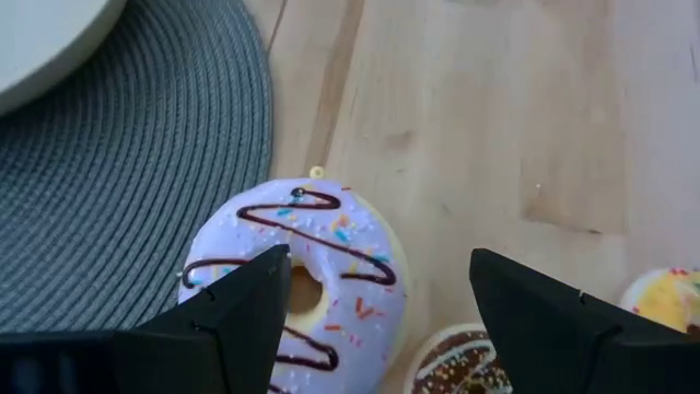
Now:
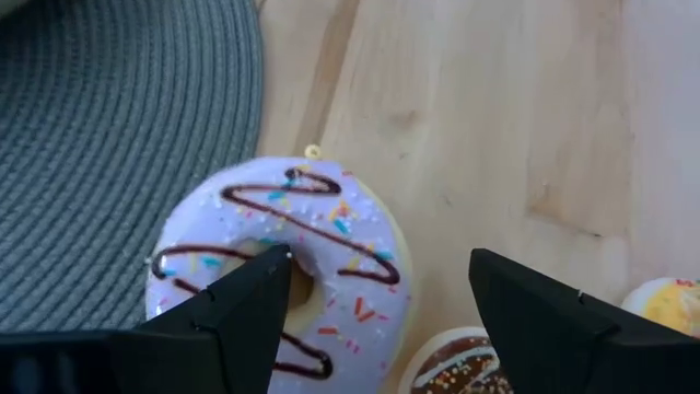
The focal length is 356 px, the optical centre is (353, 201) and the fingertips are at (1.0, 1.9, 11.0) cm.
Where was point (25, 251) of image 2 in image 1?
[81, 273]
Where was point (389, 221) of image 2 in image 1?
[385, 228]
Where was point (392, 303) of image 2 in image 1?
[388, 301]
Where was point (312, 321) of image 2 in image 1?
[319, 319]
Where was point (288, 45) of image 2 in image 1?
[293, 79]
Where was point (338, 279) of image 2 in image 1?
[341, 282]
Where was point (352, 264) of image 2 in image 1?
[352, 268]
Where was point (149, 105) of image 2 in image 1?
[177, 143]
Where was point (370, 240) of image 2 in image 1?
[367, 246]
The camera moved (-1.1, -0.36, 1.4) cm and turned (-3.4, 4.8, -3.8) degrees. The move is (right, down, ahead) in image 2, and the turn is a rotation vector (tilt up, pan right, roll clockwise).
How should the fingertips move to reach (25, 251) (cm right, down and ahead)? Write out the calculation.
Match in image 1: (81, 273)
Lens distortion: small, but the point shifts too little to triangulate reliably
Estimated depth ≈ 12.4 cm
Right of the camera ≈ -11.6 cm
Down from the camera ≈ 1.8 cm
From the fingertips = (right, down, depth) − fingertips = (-11.6, 1.8, 12.4) − (1.0, 1.9, 11.0) = (-12.6, -0.1, 1.4) cm
Would the fingertips close on that exact spot? no
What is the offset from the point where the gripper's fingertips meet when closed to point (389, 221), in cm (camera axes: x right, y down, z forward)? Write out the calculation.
Match in image 1: (385, 228)
Lens distortion: small
With the camera's turn undone = (385, 228) rotated by (3.4, -4.8, 3.8) degrees = (354, 208)
Shift in x = 354 − 389 = -35 px
Pixels from centre = 354 − 353 = 1 px
Depth = (focal length × move right − pixels from centre × move ahead) / shift = (356 × (-1.1) − 1 × 1.4) / (-35) = (-391.6 − 1.4) / (-35) = -393 / (-35) = 11.2 cm
Right of the camera = (x − centre x) × depth / focal length = (389 − 353) × 11.2 / 356 = 1.1 cm
Down from the camera = (y − centre y) × depth / focal length = (221 − 201) × 11.2 / 356 = 0.6 cm
From the fingertips = (right, down, depth) − fingertips = (1.1, 0.6, 11.2) − (1.0, 1.9, 11.0) = (0.1, -1.3, 0.2) cm
Would the fingertips close on that exact spot? maybe
